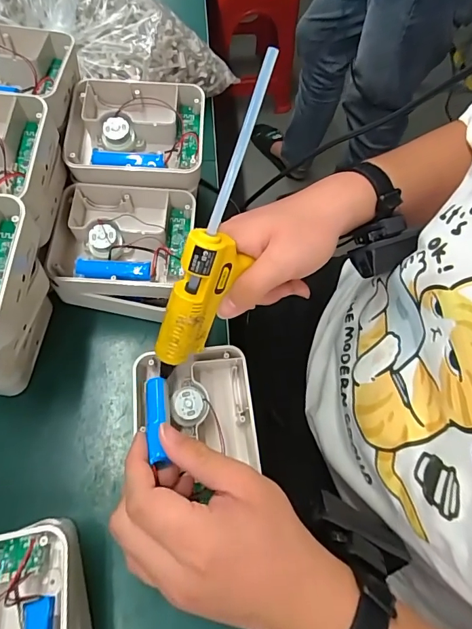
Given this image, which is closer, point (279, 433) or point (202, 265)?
point (202, 265)

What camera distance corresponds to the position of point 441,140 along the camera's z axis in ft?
1.302

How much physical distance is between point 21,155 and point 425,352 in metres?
0.360

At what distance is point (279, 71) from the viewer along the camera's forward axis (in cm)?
137.9

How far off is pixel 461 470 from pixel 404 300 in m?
0.126

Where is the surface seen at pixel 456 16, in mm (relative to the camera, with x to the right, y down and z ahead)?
(361, -491, 604)

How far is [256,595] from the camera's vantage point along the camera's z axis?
0.295 m

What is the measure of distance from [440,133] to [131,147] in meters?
0.315

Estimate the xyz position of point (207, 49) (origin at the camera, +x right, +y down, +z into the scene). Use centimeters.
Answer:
(-4.0, -36.3, 48.9)

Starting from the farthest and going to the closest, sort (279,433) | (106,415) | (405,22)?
(405,22)
(279,433)
(106,415)

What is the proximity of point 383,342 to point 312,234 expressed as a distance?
0.451ft

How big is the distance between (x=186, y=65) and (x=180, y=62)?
1.2 cm

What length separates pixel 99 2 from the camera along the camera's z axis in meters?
0.416

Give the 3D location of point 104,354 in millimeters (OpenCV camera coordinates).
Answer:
(-131, 32, 408)

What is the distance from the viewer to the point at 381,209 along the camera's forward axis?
0.346 metres

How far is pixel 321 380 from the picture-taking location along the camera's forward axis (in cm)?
48.3

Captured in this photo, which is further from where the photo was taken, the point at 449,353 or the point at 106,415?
the point at 106,415

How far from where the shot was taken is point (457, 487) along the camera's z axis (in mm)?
304

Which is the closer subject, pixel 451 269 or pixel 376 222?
pixel 451 269

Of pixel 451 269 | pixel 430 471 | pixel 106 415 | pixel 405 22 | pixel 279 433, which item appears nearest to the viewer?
pixel 451 269

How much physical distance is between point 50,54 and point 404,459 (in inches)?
18.77

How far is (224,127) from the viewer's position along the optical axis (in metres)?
1.561

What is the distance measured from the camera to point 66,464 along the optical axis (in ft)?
1.253
